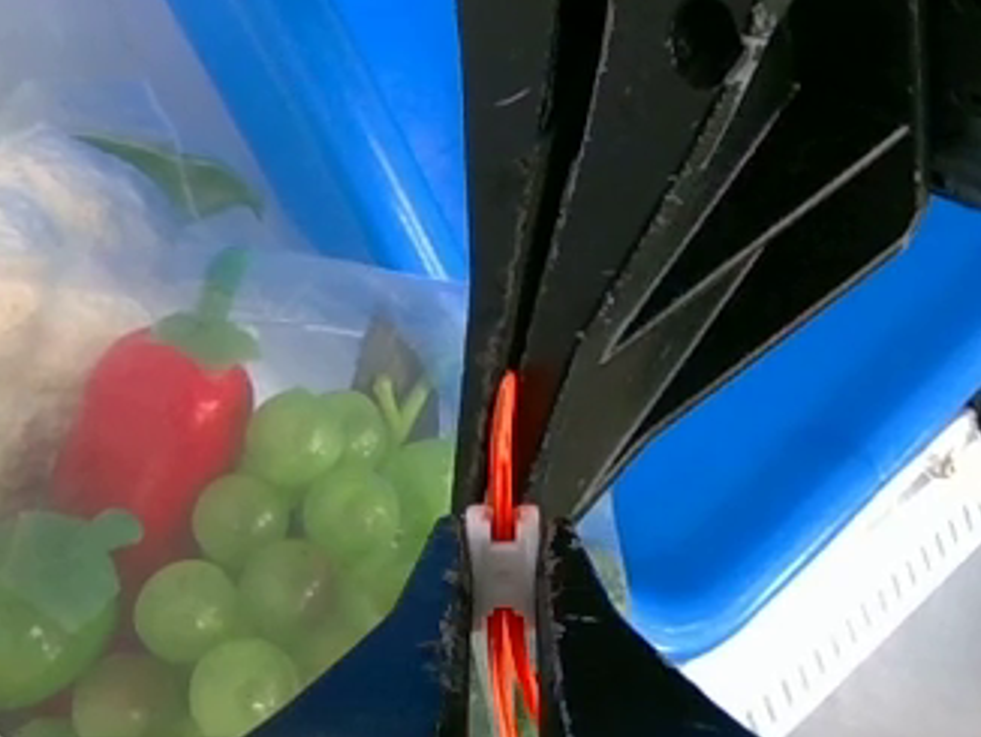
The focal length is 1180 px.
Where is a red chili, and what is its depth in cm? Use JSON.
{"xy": [167, 395], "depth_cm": 22.5}
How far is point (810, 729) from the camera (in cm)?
52.7
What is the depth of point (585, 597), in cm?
11.7
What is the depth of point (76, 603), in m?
0.205
